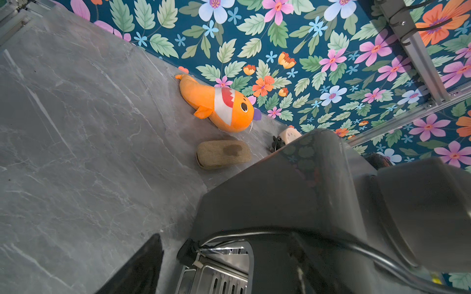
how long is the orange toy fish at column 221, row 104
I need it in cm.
19.9 cm
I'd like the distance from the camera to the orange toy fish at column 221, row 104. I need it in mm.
390 mm
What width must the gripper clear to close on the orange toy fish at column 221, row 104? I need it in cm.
8.0 cm
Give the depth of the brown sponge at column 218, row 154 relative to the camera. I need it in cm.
37.6 cm
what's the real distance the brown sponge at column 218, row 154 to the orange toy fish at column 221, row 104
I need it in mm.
112 mm
